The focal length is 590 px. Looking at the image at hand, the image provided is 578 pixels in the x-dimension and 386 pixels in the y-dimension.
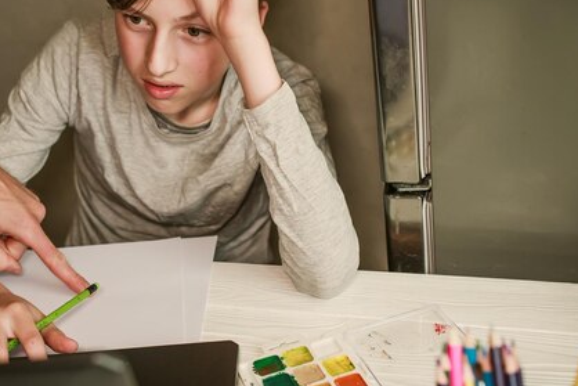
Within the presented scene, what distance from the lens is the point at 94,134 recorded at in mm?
1097

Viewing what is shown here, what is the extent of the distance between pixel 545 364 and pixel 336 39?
25.8 inches

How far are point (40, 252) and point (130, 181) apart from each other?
1.16 feet

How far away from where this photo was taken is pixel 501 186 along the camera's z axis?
0.79m

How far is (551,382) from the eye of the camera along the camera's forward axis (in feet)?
1.97

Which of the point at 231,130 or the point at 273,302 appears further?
the point at 231,130

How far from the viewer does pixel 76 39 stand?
42.6 inches

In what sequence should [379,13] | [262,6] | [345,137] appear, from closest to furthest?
[379,13] < [262,6] < [345,137]

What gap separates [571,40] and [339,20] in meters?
0.45

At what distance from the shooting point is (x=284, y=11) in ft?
3.58

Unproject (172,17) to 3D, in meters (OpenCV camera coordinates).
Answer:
(-0.17, -0.26, 0.86)

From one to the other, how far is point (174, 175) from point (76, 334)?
0.46 meters

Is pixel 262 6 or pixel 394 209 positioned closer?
pixel 394 209

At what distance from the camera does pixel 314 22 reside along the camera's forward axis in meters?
1.07

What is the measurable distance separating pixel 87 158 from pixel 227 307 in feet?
1.98

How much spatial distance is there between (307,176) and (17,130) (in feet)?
1.96

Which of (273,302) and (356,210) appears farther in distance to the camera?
(356,210)

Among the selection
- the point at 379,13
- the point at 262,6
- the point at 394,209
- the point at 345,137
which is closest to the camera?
the point at 379,13

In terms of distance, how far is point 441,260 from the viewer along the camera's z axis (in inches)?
33.2

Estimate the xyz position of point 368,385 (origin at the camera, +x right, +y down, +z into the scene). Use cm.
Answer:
(8, 19, 58)

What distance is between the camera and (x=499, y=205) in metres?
0.80

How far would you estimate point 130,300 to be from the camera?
0.74m

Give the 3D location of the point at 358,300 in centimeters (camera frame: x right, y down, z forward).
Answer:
(9, 14, 74)
